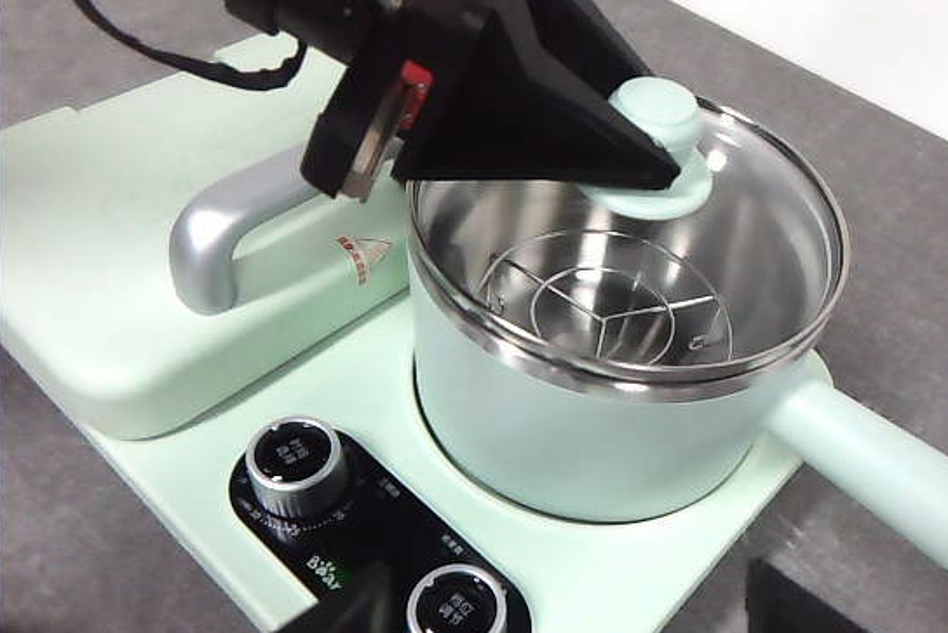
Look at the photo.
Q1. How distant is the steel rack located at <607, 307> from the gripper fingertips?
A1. 22.8 centimetres.

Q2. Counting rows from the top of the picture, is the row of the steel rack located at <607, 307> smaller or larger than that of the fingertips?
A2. Smaller.

